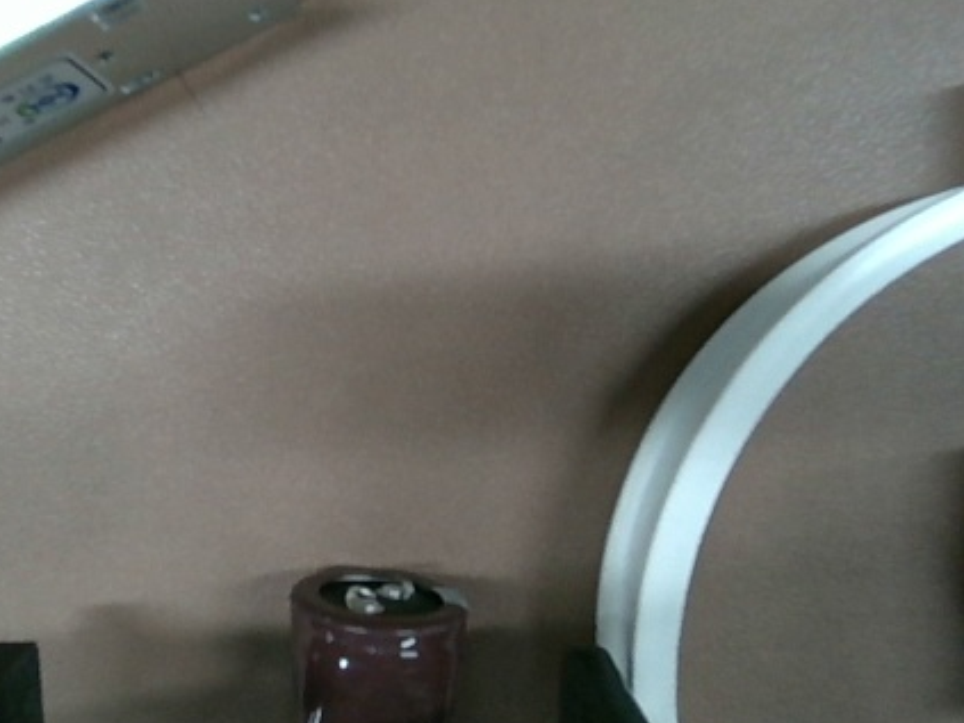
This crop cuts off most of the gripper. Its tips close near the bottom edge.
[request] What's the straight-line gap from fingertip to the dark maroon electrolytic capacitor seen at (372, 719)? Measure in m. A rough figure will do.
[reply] 0.03 metres, roughly.
